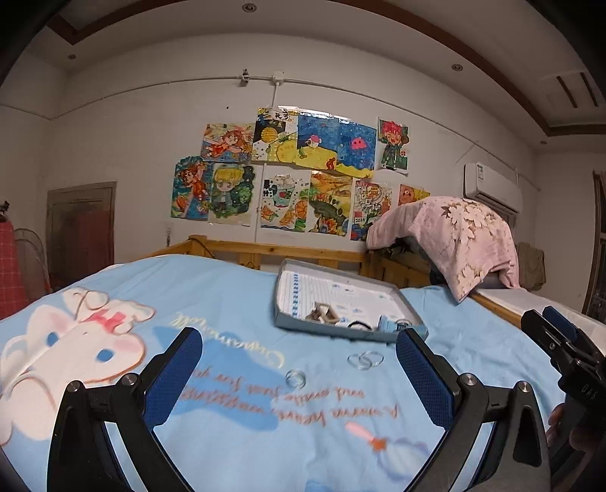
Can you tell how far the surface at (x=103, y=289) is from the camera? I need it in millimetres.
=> ~337 mm
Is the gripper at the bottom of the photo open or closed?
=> The gripper is open, with a wide gap between its two jaws.
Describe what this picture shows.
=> A black gripper with blue pads reaches over a bed with a light blue cartoon-print sheet, where a shallow tray holds some small items, with colourful drawings on the white wall behind and a pink floral cloth draped over something on the right.
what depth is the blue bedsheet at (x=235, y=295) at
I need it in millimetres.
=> ~461 mm
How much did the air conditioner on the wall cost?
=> I can't tell from the photo what the air conditioner cost.
